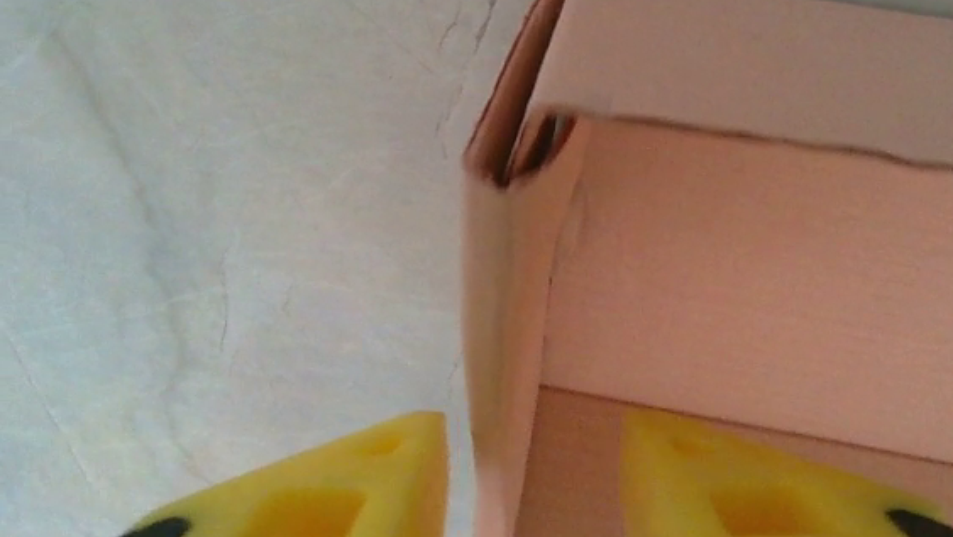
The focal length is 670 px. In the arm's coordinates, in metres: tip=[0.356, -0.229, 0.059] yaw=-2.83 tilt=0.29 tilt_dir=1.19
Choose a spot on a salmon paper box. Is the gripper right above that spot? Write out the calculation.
Salmon paper box: pixel (781, 217)
Spot straight below the gripper: (572, 253)
Gap right in the picture ≈ 0.035 m
Gap up in the picture ≈ 0.013 m
Picture right, in the arm's axes = (cos(yaw), sin(yaw)) = (cos(-2.83), sin(-2.83)) = (-0.952, -0.307)
Picture up, in the arm's axes = (-sin(yaw), cos(yaw)) = (0.307, -0.952)
Move = gap right × picture right + gap up × picture up = 0.035 × (-0.952, -0.307) + 0.013 × (0.307, -0.952) = (-0.029, -0.023) m
Goal = tip + move = (0.356, -0.229) + (-0.029, -0.023) = (0.327, -0.252) m
Length of the move = √((-0.029)² + (-0.023)²) = 0.037 m
Lined up (within 0.02 m)? 0.037 ≥ 0.02, so no
